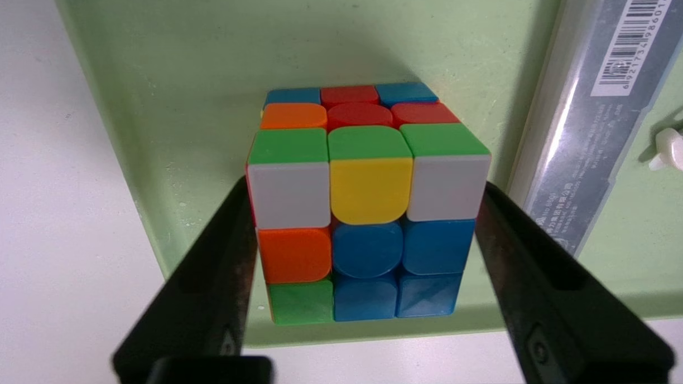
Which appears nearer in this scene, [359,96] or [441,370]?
[359,96]

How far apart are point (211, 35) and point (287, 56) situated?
2.4 centimetres

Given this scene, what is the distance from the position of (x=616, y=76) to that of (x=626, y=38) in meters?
0.011

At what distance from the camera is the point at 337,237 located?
88 millimetres

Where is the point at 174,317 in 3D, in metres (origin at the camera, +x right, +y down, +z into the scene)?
(-0.032, 0.024, 0.068)

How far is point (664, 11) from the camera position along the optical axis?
0.345ft

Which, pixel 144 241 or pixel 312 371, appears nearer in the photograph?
pixel 144 241

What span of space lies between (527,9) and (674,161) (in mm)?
89

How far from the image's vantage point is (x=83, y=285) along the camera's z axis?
6.54 inches

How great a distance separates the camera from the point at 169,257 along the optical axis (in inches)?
6.09

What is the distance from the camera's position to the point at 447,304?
10.3cm

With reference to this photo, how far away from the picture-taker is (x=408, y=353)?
0.702ft

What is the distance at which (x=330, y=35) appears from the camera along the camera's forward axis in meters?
0.116

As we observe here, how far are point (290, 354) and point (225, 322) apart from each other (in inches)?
5.83

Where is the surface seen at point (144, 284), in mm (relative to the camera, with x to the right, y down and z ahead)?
(-94, 44, 169)

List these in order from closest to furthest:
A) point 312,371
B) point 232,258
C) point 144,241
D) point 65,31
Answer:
point 232,258, point 65,31, point 144,241, point 312,371

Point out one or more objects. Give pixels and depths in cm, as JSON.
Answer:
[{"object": "multicoloured puzzle cube", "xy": [364, 216], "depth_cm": 8.5}]

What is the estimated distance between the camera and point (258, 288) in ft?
0.570
